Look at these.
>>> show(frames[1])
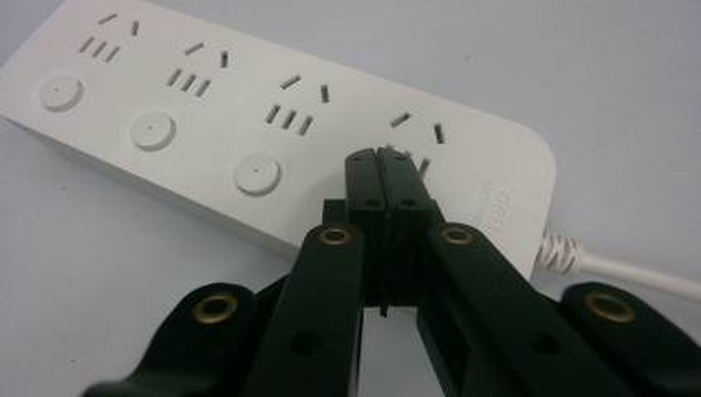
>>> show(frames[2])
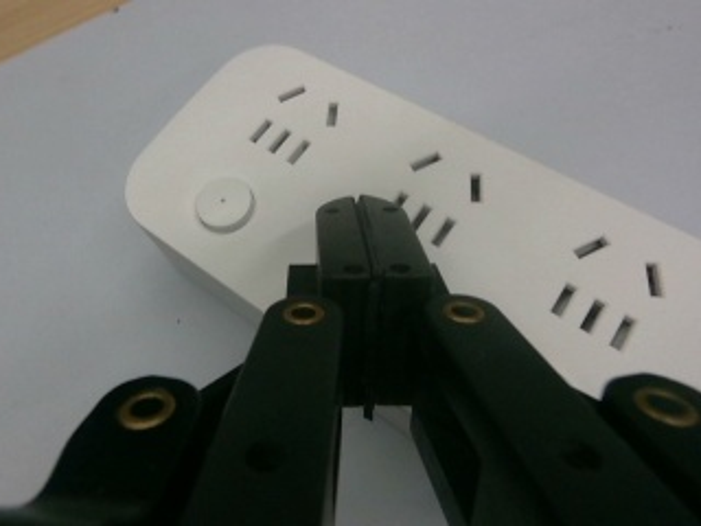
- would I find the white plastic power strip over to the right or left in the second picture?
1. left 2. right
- 2. right
